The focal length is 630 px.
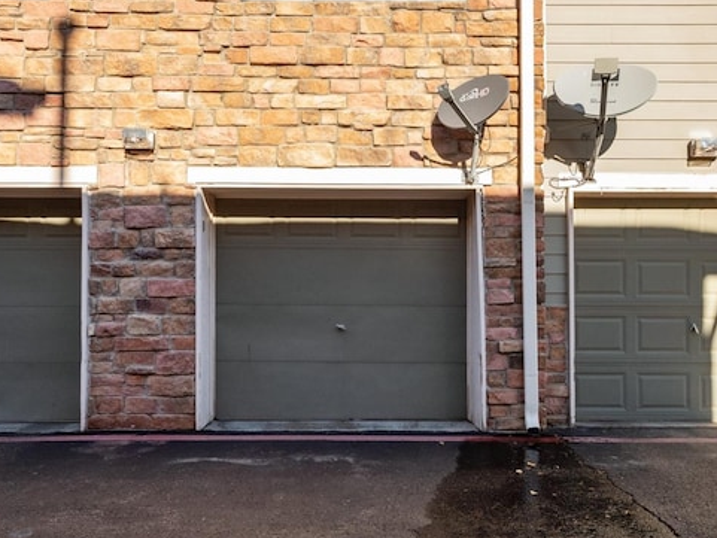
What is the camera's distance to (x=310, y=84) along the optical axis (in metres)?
5.76

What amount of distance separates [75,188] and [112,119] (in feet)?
2.33

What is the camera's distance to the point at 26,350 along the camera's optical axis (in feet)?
19.6

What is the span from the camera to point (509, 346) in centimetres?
581

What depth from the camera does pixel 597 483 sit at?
4.62 metres

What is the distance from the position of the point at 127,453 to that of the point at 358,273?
8.62 ft

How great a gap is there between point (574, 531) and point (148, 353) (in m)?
3.74

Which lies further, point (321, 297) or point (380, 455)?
point (321, 297)

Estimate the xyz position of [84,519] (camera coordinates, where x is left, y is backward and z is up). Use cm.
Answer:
(168, -382, -153)

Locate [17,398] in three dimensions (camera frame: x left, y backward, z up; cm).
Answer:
(329, -597, -125)

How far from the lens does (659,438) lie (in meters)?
5.76

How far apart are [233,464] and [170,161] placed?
8.86ft

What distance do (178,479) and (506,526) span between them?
2.29m

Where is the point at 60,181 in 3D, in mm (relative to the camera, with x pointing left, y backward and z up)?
(2674, -5552, 789)

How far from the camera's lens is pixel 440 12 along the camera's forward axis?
5.83 metres

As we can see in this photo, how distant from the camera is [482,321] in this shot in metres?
5.81

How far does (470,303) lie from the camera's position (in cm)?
611

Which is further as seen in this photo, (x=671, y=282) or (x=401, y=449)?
(x=671, y=282)

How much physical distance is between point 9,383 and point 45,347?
0.49 metres

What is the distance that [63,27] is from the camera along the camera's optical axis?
5.58m
